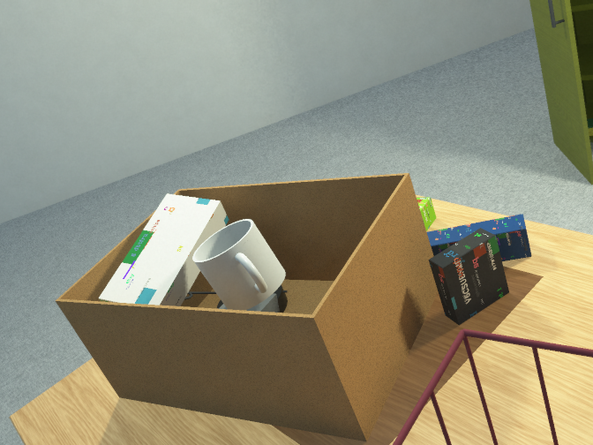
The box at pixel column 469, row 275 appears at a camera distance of 749 mm.
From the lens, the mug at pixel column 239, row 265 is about 740 mm away.
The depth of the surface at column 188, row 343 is 721 mm.
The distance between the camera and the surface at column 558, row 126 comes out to 2213 mm.
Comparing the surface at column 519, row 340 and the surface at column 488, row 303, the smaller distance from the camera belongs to the surface at column 519, row 340.
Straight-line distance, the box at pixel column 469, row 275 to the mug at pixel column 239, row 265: 268 mm.
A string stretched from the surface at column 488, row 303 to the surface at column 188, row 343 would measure 358 mm.
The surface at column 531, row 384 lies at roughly 656 mm from the camera.
